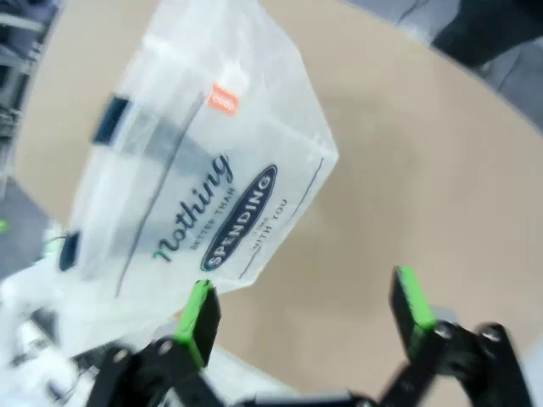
**Question:** I need the actual distance from the spot at x=365, y=375 to the spot at x=27, y=225, not the on-screen one.
**Answer:** About 2.510 meters.

**Question:** The spot at x=150, y=281 or the spot at x=182, y=120: which one is nearer the camera?
**Answer:** It's the spot at x=182, y=120.

**Question:** Work out how far the spot at x=280, y=19 is from the camera's viewpoint.
**Answer:** Somewhere near 0.396 meters.

**Question:** Give me the range from the camera to the spot at x=520, y=146.
**Answer:** Roughly 0.347 meters from the viewpoint.

**Question:** what depth is the spot at x=176, y=172 at
**Answer:** Its depth is about 0.247 meters.

**Question:** Find the depth of the spot at x=27, y=225.
**Answer:** 1.871 meters.

**Question:** Let me know the depth of the spot at x=365, y=375.
**Answer:** Roughly 0.467 meters from the viewpoint.

**Question:** Between the spot at x=520, y=146 and the spot at x=176, y=172, how far is it?
**Answer:** Looks like 0.468 meters.

